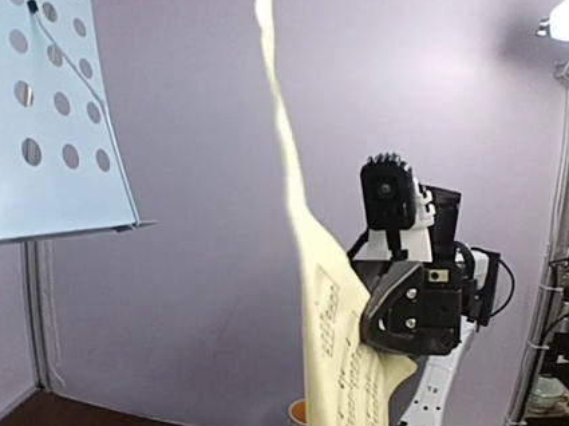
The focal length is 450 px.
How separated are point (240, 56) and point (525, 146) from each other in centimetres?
51.9

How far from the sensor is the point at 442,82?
70.8 cm

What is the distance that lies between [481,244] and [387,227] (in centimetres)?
49.8

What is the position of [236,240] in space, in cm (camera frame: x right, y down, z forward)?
(-8.6, 4.8, 79.8)

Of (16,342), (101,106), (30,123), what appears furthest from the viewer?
(16,342)

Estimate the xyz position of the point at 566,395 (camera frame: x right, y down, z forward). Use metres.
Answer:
(0.692, 0.447, 0.894)

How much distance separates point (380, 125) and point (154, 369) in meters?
0.645

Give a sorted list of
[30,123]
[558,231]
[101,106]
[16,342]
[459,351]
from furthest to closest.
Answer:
[16,342] → [558,231] → [459,351] → [101,106] → [30,123]

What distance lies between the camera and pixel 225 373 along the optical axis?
2.753ft

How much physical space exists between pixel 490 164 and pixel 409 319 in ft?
1.711

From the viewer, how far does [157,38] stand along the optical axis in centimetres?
76.7

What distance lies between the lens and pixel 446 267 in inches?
12.25

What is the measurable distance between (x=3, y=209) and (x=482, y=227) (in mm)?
713

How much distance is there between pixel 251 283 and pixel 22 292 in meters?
0.500

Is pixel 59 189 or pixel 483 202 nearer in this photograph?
pixel 59 189

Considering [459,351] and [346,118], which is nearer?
[459,351]

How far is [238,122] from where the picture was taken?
2.520 ft

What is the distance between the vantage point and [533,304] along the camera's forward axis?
73.3 cm

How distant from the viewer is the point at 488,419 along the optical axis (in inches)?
30.49

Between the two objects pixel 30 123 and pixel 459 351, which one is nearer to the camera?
pixel 30 123

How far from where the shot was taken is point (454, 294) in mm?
305

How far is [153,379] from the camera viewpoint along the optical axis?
0.866 m

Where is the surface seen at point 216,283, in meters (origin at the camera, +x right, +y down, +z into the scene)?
(-0.126, 0.128, 0.816)
